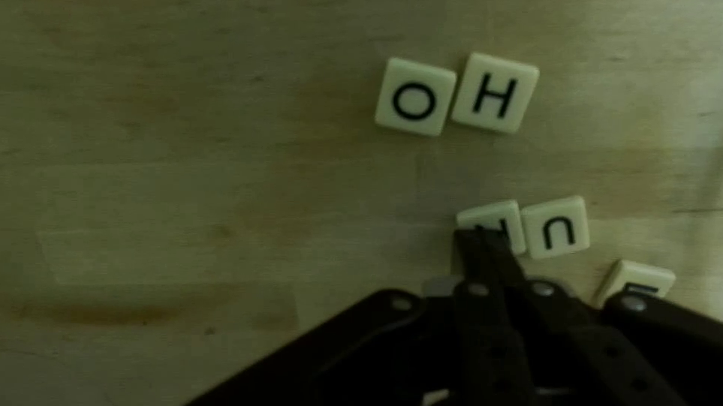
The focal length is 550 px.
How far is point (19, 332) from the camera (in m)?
0.203
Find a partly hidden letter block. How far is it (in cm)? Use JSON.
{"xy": [553, 221], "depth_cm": 16.8}
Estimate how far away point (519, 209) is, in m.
0.170
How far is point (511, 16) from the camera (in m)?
0.140
